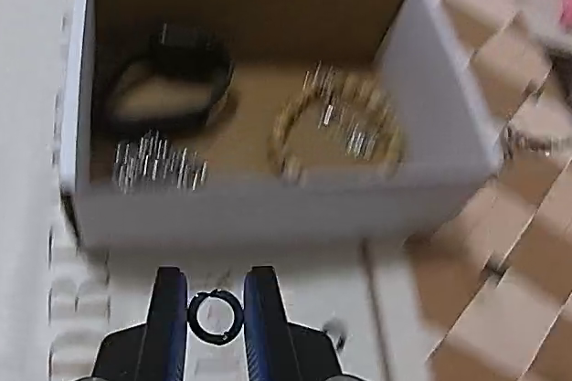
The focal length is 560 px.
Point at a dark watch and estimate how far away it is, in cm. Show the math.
Pixel: (178, 54)
Endpoints: (124, 138), (215, 37)
Size in the image = √((215 - 124)² + (138 - 37)²) = 136 px
True size ≈ 6.9 cm
Distance from the camera = focal length · true size / size in the image = 560 · 6.9 / 136 = 28.4 cm
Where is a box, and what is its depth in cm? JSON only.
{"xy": [280, 25], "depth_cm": 29.8}
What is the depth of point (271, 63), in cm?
31.9
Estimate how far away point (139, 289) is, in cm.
24.2
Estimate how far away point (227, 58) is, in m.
0.286
